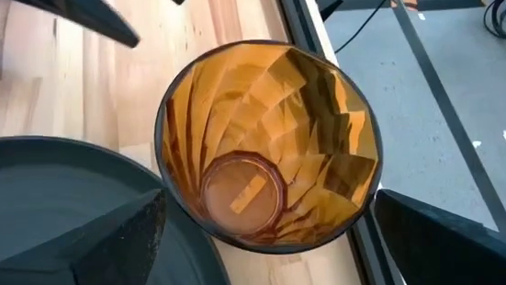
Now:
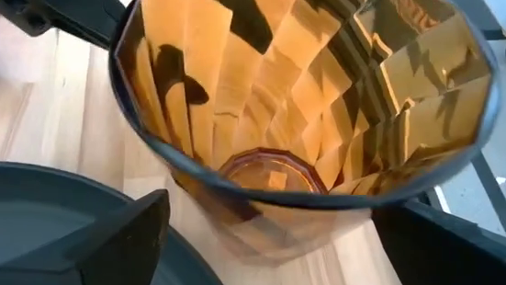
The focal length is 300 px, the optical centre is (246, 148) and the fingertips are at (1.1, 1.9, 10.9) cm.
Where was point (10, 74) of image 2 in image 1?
[21, 71]
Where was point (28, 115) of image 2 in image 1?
[40, 102]
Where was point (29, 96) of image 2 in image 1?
[39, 87]
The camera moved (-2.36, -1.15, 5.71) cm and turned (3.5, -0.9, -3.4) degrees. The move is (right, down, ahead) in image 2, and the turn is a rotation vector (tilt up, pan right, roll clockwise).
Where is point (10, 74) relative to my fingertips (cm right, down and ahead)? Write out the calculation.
Same point in image 1: (21, 71)
Lens distortion: small
With the camera's turn undone = (21, 71) rotated by (-3.5, 0.9, 3.4) degrees = (36, 78)
Parallax in x = 36 − 10 = 26 px
Pixels from centre = 36 − 246 = -210 px
Depth = (focal length × move right − pixels from centre × move ahead) / parallax = (300 × (-2.36) − (-210) × 5.71) / 26 = (-708 − (-1199.1)) / 26 = 491.1 / 26 = 18.9 cm
Right of the camera = (x − centre x) × depth / focal length = (10 − 246) × 18.9 / 300 = -14.9 cm
Down from the camera = (y − centre y) × depth / focal length = (74 − 148) × 18.9 / 300 = -4.7 cm
Offset = (right, down, depth) − fingertips = (-14.9, -4.7, 18.9) − (1.1, 1.9, 10.9) = (-16.0, -6.6, 8.0) cm
Between the fingers? no
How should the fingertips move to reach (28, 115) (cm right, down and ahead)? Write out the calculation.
Same point in image 1: (40, 102)
Lens distortion: small
With the camera's turn undone = (40, 102) rotated by (-3.5, 0.9, 3.4) degrees = (51, 109)
Parallax in x = 51 − 28 = 23 px
Pixels from centre = 51 − 246 = -195 px
Depth = (focal length × move right − pixels from centre × move ahead) / parallax = (300 × (-2.36) − (-195) × 5.71) / 23 = (-708 − (-1113.45)) / 23 = 405.45 / 23 = 17.6 cm
Right of the camera ≈ -13.0 cm
Down from the camera ≈ -1.9 cm
Offset = (right, down, depth) − fingertips = (-13.0, -1.9, 17.6) − (1.1, 1.9, 10.9) = (-14.1, -3.8, 6.7) cm
Between the fingers? no
